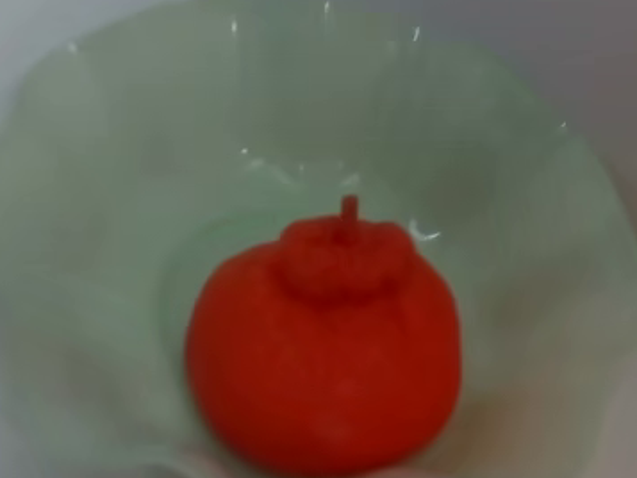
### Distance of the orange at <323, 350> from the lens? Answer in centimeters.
31.1

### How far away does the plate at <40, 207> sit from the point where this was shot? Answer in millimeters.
345

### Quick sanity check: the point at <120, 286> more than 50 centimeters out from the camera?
nope

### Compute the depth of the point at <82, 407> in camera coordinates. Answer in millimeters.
348

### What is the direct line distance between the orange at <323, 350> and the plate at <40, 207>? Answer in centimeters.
10.6

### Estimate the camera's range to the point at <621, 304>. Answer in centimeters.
35.2

